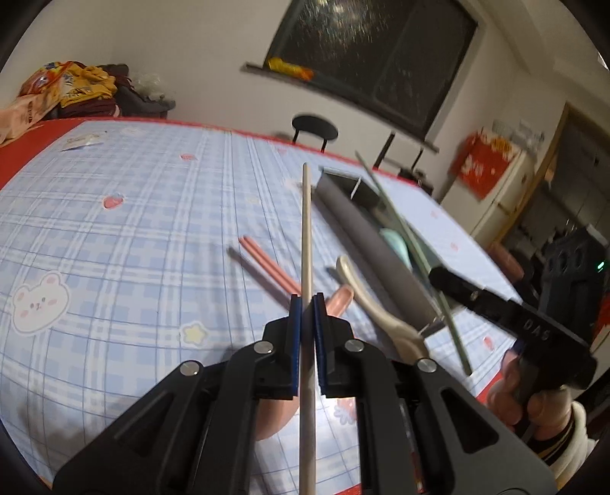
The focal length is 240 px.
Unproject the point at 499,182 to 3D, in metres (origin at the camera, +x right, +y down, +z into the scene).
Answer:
(1.500, -0.477, 1.309)

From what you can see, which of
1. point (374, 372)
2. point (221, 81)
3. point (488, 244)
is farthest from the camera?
point (488, 244)

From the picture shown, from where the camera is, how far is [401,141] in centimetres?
149.0

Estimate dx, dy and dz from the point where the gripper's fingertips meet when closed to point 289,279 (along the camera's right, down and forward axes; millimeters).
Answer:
(-12, -6, 59)

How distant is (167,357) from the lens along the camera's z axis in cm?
11.5

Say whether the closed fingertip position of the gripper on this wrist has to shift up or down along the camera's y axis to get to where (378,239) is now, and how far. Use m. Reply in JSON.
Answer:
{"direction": "up", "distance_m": 0.040}

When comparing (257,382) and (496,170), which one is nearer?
(257,382)

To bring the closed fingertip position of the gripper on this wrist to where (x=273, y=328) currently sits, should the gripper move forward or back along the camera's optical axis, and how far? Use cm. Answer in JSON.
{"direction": "back", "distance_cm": 3.7}

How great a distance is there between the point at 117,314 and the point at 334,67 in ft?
5.077

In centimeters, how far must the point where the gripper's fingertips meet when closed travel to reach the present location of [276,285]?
7.1

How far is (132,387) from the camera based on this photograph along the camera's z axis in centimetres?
8.9

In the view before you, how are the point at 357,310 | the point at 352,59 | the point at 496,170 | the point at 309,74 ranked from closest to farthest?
1. the point at 357,310
2. the point at 309,74
3. the point at 352,59
4. the point at 496,170

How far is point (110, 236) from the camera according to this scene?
0.517 feet

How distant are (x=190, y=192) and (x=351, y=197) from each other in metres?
0.279

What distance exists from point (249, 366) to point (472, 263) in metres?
0.544

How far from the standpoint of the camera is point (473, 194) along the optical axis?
153.0cm

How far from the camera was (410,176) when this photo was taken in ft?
4.468

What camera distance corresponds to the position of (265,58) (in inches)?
36.03

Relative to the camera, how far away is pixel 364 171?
2.035ft

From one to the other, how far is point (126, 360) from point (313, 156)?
0.544m

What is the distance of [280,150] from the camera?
1.620 feet

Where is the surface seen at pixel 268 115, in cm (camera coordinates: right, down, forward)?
(-20.0, -70.9, 114.3)

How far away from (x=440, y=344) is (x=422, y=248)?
135 millimetres

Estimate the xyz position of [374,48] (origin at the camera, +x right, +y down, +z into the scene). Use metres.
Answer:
(0.451, -1.270, 1.081)

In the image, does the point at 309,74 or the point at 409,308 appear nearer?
the point at 409,308

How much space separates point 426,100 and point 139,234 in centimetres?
204.9

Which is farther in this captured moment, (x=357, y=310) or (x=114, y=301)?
(x=357, y=310)
